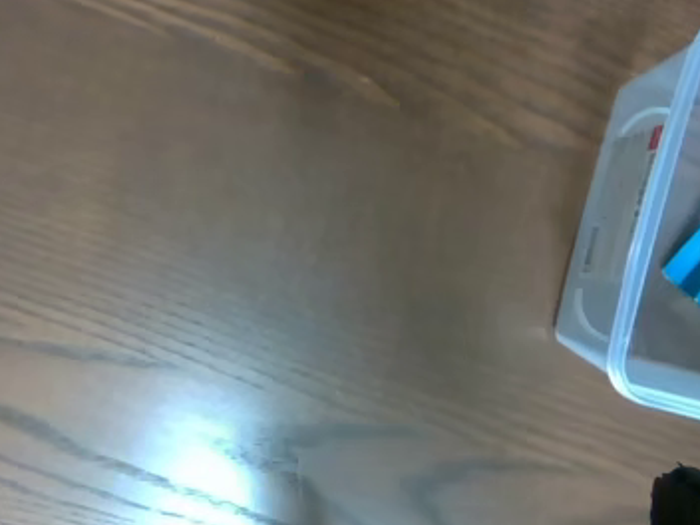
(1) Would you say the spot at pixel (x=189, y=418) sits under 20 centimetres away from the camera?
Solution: no
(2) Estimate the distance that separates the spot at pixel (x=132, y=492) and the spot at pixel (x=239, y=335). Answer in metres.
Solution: About 0.113 metres, straight-line.
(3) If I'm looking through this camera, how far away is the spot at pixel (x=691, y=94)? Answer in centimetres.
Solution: About 30.0 centimetres from the camera.
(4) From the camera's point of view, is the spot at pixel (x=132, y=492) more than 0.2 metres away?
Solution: yes
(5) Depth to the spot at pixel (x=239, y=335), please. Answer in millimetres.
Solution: The depth is 379 millimetres.
